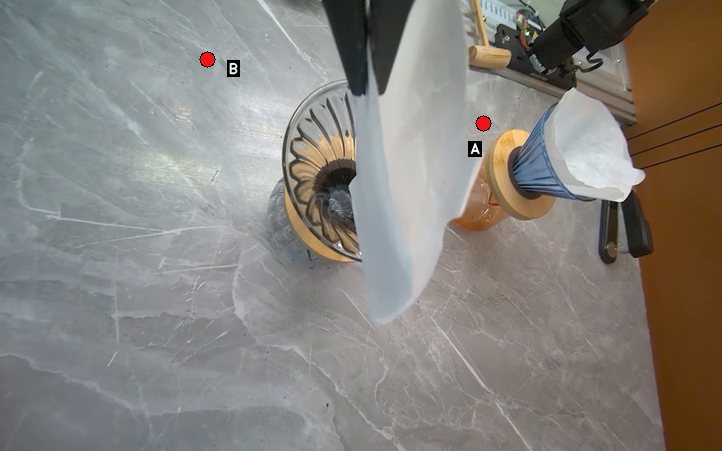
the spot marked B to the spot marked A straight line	0.39 meters
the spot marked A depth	0.44 meters
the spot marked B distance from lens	0.31 meters
